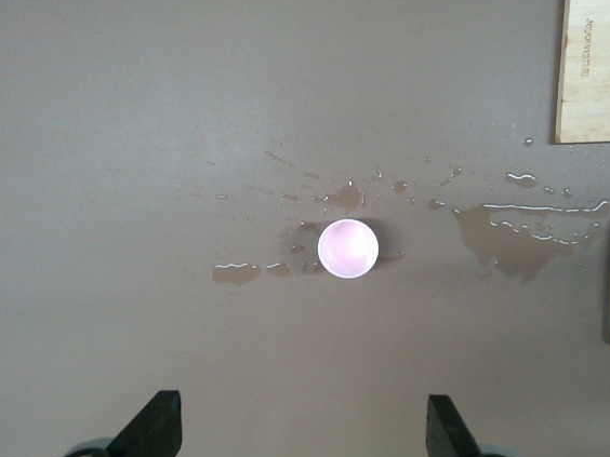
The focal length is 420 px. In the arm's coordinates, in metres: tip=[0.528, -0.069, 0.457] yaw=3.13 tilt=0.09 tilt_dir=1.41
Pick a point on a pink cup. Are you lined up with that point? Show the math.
Pink cup: pixel (347, 244)
Where the gripper would land: (327, 253)
Offset right in the image ≈ 0.028 m
Offset up in the image ≈ 0.008 m
Image right, in the arm's axes = (cos(yaw), sin(yaw)) = (cos(3.13), sin(3.13)) = (-1.000, 0.012)
Image up, in the arm's axes = (-sin(yaw), cos(yaw)) = (-0.012, -1.000)
Move = offset right * image right + offset up * image up = 0.028 * (-1.000, 0.012) + 0.008 * (-0.012, -1.000) = (-0.028, -0.008) m
New position = tip + move = (0.528, -0.069) + (-0.028, -0.008) = (0.500, -0.077) m
Length of the move = sqrt((-0.028)^2 + (-0.008)^2) = 0.029 m
Lined up (within 0.02 m)? 0.029 >= 0.02, so no
